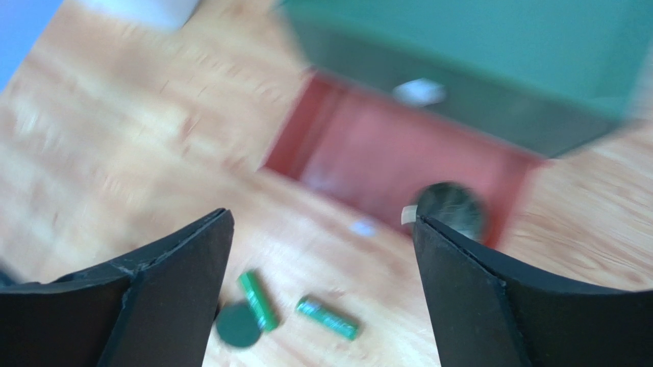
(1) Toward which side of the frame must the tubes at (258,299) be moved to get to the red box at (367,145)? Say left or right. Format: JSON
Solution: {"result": "right"}
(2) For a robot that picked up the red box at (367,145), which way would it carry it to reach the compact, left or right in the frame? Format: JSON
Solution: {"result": "left"}
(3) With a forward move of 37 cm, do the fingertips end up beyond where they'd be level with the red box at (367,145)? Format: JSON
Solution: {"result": true}
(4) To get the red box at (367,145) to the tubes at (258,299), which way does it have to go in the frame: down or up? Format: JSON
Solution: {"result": "down"}
